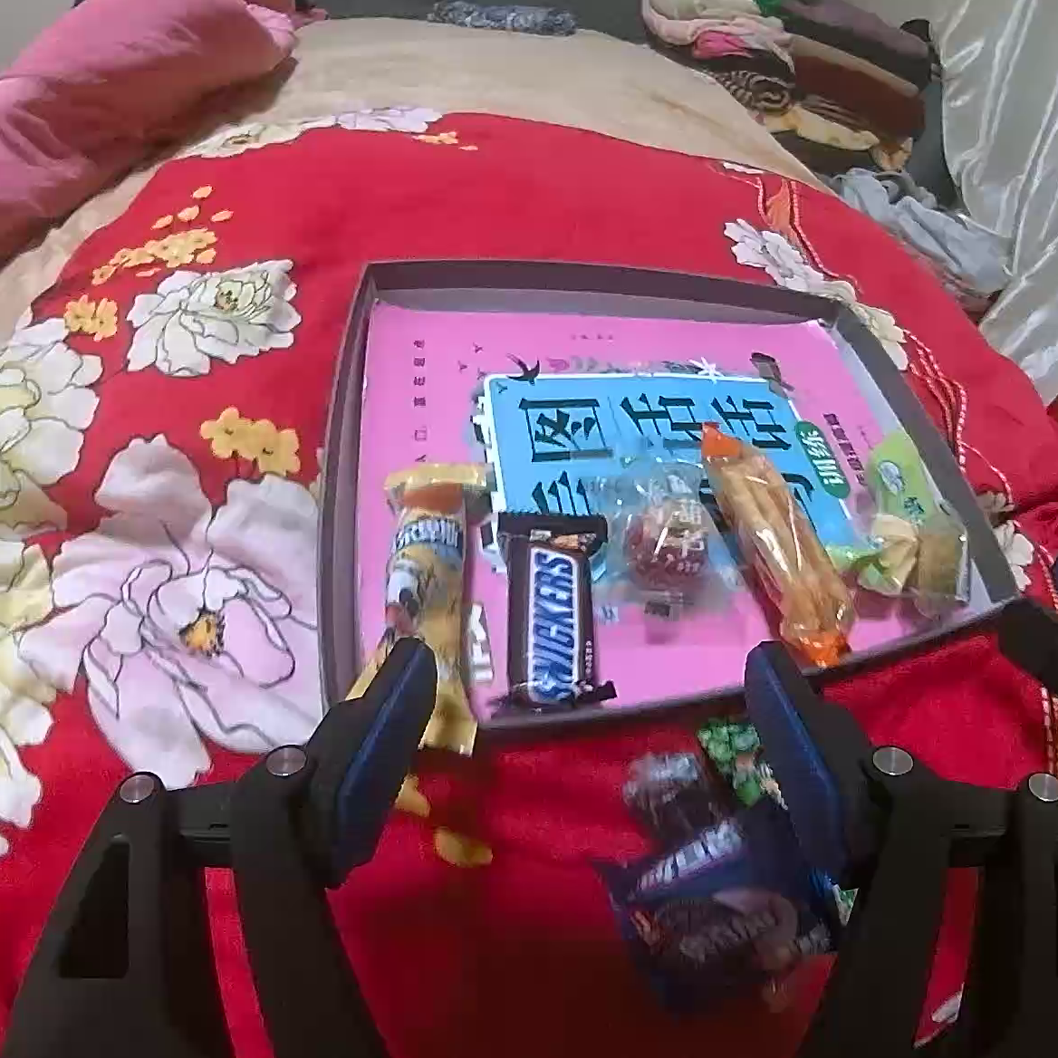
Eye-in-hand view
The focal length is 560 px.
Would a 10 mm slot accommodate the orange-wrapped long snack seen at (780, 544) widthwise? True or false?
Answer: false
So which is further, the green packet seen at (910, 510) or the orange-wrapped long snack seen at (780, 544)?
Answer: the green packet
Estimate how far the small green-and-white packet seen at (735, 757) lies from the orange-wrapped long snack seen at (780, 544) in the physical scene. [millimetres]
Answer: approx. 77 mm
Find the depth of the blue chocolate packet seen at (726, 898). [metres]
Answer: approx. 0.12 m
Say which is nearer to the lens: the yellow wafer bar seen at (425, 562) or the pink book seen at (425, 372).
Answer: the yellow wafer bar
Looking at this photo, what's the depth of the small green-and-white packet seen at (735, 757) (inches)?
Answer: approx. 7 in
